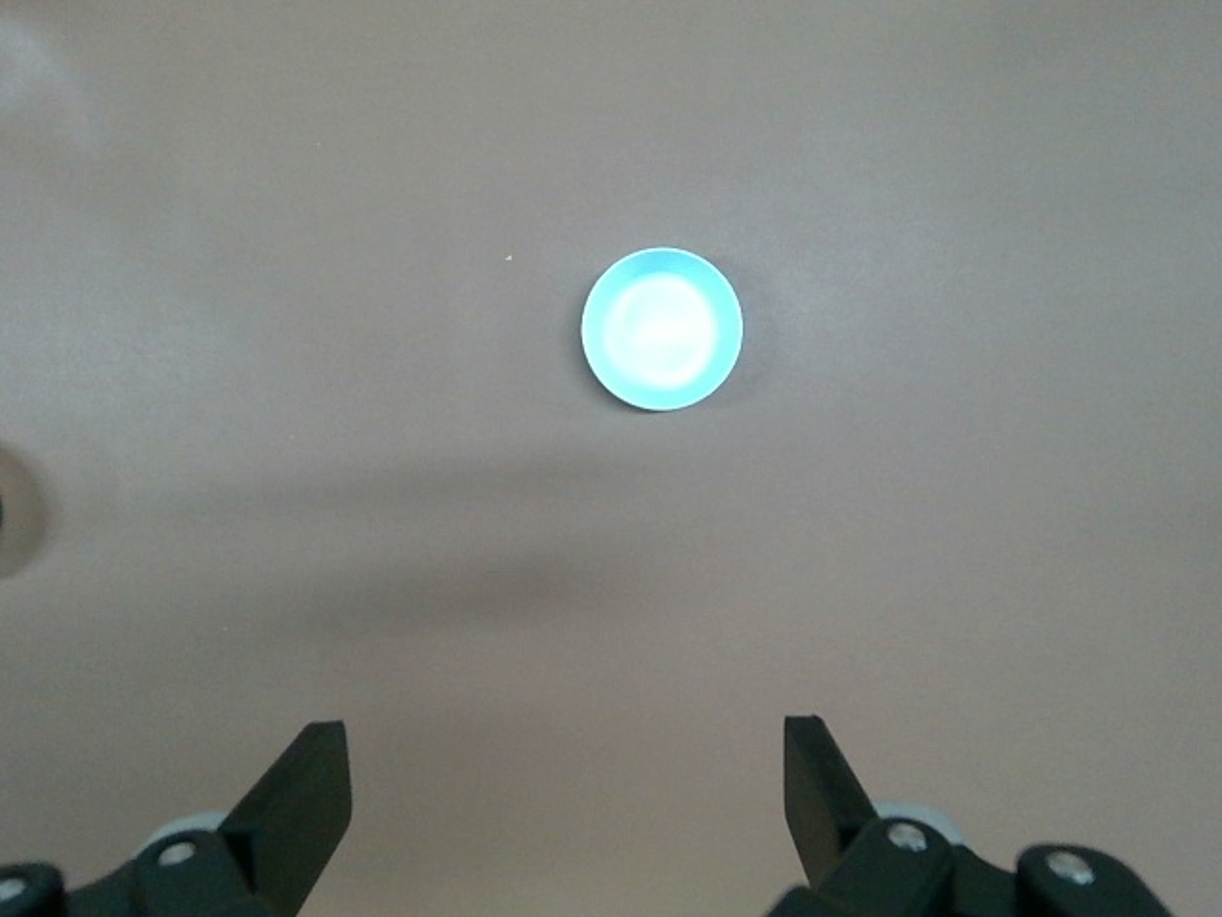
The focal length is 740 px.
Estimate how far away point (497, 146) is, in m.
0.58
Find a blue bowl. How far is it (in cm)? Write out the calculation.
Position in the image: (661, 329)
Edge pixels: (581, 330), (743, 330)
Size in the image = 743 - 581 = 162 px
True size ~ 12.6 cm
Distance from the camera = focal length * true size / size in the image = 740 * 12.6 / 162 = 57.6 cm
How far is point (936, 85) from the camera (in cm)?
56.7
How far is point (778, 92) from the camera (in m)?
0.57
